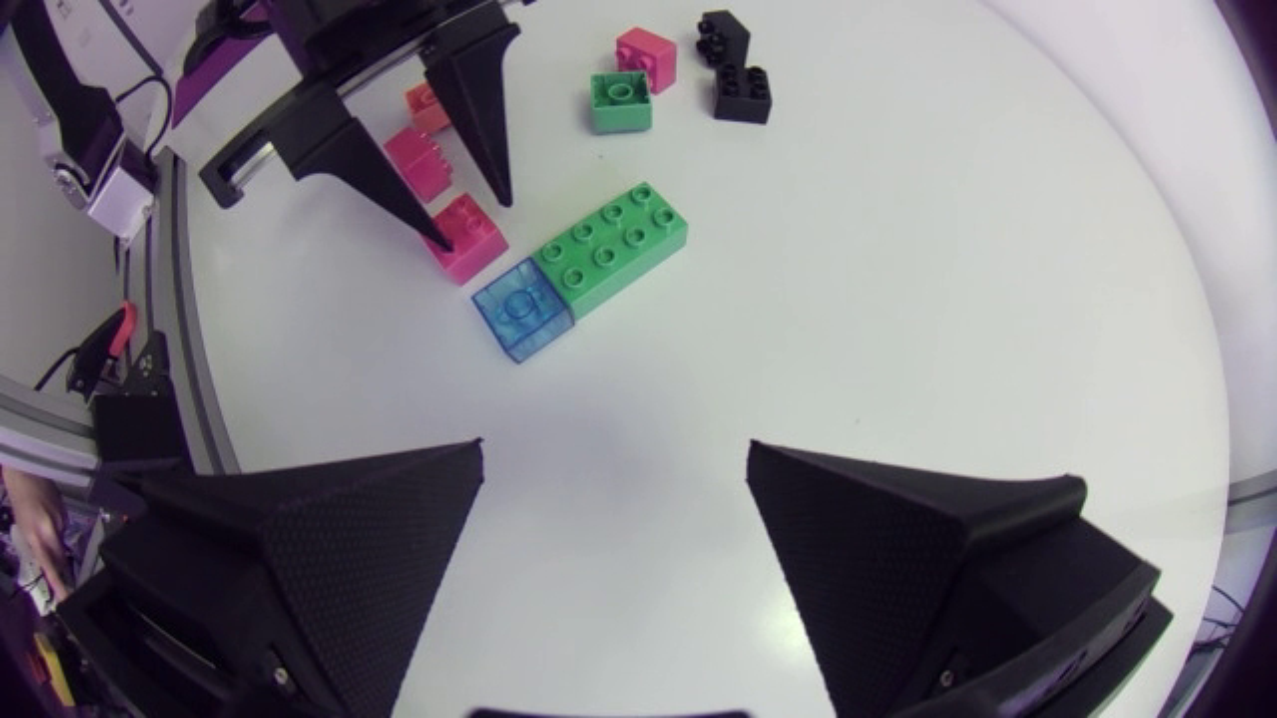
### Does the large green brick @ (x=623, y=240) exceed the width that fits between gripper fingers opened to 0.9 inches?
Yes.

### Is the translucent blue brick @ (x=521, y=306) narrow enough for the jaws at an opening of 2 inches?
Yes.

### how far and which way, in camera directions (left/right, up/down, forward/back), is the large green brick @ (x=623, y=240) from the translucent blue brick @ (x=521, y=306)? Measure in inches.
Right: 1.6 inches, up: 1.1 inches and forward: 0.3 inches.

